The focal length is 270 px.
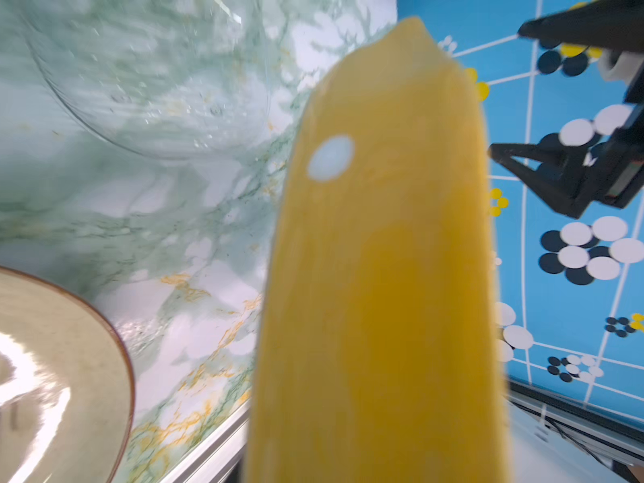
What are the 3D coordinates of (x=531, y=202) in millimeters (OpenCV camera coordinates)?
(337, -59, 426)

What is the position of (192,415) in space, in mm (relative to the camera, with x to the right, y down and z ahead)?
(-104, 131, 230)

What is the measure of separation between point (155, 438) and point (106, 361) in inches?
3.51

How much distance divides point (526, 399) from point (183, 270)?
0.633 m

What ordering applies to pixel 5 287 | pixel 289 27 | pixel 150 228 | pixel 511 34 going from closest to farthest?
pixel 5 287 < pixel 150 228 < pixel 289 27 < pixel 511 34

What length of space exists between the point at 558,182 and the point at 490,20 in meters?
0.316

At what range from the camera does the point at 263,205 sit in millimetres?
255

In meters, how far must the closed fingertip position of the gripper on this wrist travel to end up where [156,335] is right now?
0.159

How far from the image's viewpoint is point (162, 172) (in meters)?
0.188

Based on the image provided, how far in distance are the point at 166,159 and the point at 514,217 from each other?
1.658ft

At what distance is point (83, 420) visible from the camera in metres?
0.164

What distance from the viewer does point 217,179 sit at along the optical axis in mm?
219

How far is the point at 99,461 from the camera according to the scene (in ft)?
0.532

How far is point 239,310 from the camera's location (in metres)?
0.250

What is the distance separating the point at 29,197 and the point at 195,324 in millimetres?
125

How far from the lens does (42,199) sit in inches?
5.84

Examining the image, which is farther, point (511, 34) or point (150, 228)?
point (511, 34)

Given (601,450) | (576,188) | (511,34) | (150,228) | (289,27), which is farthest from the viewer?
(601,450)

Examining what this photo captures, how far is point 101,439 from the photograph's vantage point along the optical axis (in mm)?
163

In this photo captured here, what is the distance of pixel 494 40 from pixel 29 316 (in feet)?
1.873

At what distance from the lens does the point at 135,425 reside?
0.653 ft

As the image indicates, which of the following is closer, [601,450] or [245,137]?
[245,137]

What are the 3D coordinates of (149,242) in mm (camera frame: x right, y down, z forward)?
(-119, 0, 189)

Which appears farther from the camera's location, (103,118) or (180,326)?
(180,326)

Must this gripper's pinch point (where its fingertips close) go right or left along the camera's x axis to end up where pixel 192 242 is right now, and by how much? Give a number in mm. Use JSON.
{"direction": "left", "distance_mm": 100}

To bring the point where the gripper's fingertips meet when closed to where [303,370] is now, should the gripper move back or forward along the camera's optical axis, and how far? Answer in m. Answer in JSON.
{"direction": "back", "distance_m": 0.025}

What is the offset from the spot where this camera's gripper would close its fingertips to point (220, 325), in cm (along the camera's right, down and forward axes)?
(-8.7, 2.2, 14.1)
